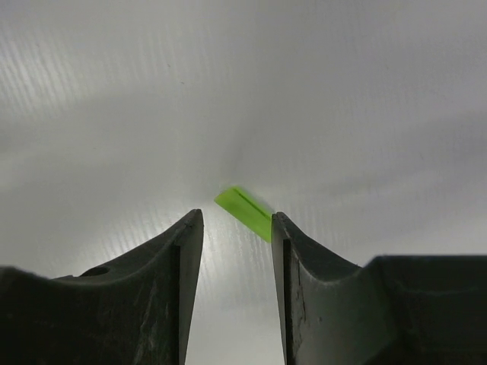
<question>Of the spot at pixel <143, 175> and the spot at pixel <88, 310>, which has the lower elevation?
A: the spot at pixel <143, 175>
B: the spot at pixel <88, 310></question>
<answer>A</answer>
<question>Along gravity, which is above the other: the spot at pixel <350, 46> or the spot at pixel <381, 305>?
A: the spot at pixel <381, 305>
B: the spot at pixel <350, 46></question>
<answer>A</answer>
